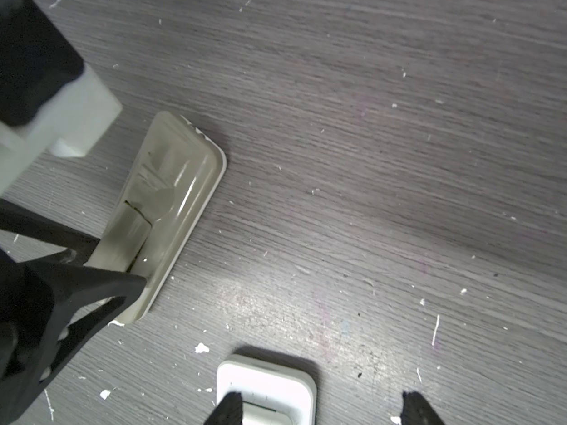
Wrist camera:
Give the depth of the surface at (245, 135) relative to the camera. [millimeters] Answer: ~191 millimeters
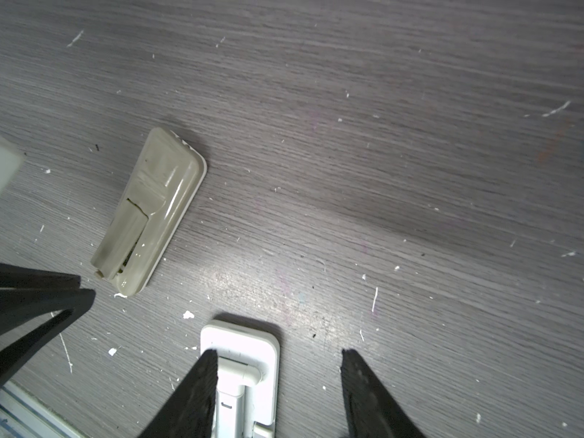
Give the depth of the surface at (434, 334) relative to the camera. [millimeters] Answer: ~162 millimeters
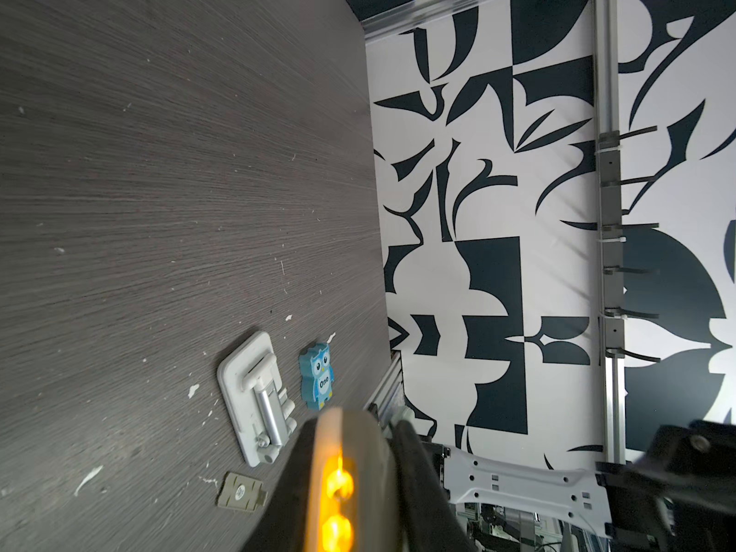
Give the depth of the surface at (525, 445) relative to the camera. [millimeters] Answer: ~740 millimeters
